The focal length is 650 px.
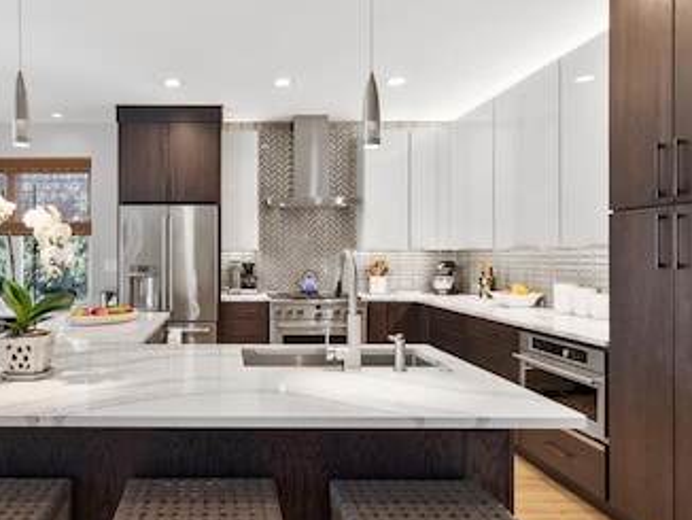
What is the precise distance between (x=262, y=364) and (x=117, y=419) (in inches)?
42.2

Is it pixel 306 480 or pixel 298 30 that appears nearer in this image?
pixel 306 480

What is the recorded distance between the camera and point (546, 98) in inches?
168

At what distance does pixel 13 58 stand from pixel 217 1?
64.3 inches

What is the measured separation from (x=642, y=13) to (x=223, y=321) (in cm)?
388

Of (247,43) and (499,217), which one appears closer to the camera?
(247,43)

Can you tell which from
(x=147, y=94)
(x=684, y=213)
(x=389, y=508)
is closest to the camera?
(x=389, y=508)

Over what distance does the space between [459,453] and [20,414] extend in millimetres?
1263

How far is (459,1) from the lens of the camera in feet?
11.2

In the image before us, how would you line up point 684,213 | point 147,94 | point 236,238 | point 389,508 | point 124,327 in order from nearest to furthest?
point 389,508
point 684,213
point 124,327
point 147,94
point 236,238

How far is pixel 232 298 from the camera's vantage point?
5756 millimetres

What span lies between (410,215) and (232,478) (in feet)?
15.1

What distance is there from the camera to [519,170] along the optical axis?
186 inches

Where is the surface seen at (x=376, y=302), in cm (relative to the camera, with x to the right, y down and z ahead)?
(22, 36, 578)

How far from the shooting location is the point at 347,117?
20.2ft

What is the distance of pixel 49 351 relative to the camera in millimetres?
2011

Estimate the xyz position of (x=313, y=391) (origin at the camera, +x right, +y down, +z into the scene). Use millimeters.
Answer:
(-106, 371, 1868)

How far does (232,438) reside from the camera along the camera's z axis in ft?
6.35

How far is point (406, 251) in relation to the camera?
6.52m

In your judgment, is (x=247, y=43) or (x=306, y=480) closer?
(x=306, y=480)

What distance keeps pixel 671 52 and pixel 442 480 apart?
1.93m

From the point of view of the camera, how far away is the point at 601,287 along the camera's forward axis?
14.8 ft

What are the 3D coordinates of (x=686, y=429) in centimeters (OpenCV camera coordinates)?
(123, 63, 276)
